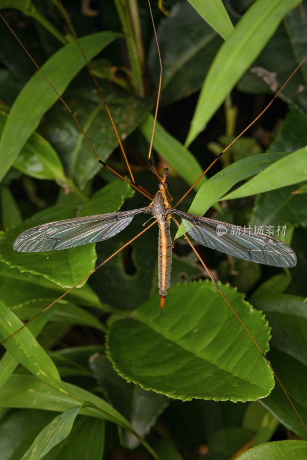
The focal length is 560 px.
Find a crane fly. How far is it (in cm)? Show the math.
Pixel: (163, 216)
Opposite edges: (23, 232), (292, 250)
Apparent size = sqrt((292 - 23)^2 + (250 - 232)^2) = 270 px
Real size: about 5.9 cm
Distance = focal length * real size / apparent size = 560 * 5.9 / 270 = 12.2 cm
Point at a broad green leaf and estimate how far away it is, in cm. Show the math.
Pixel: (193, 346)
Opposite edges: (108, 336), (265, 352)
Apparent size = sqrt((265 - 108)^2 + (352 - 336)^2) = 158 px
Real size: about 3.4 cm
Distance = focal length * real size / apparent size = 560 * 3.4 / 158 = 12.1 cm
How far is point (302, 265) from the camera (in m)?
0.156
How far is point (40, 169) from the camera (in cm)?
14.2
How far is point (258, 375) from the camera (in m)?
0.107
